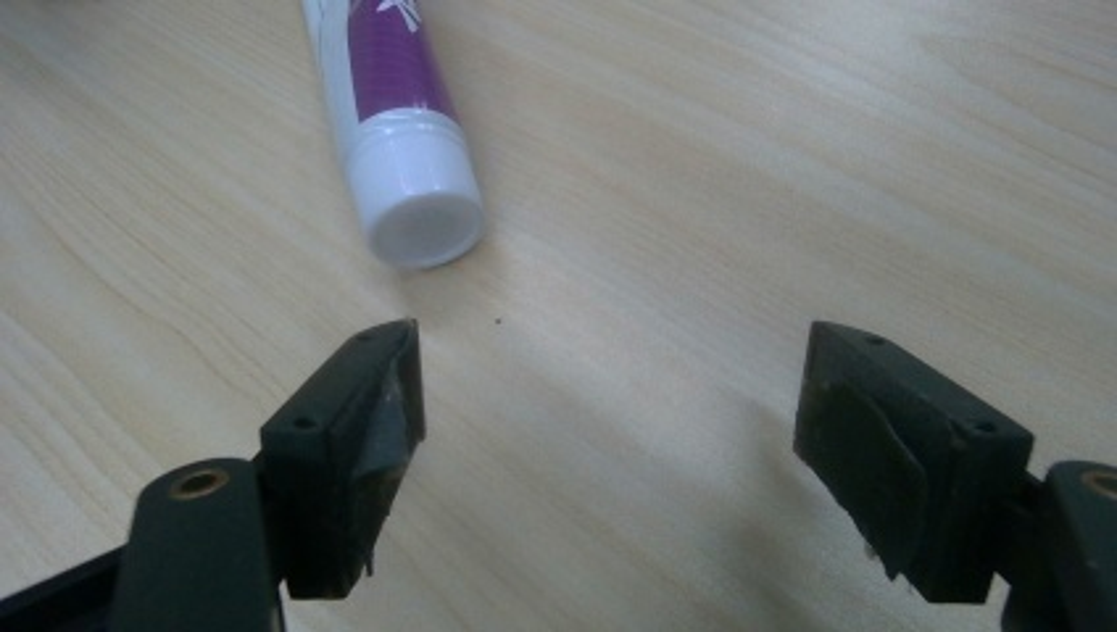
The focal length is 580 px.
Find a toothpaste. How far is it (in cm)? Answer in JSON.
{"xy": [396, 130], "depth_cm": 11.9}
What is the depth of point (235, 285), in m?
0.15
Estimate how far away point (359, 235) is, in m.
0.15
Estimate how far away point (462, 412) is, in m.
0.13
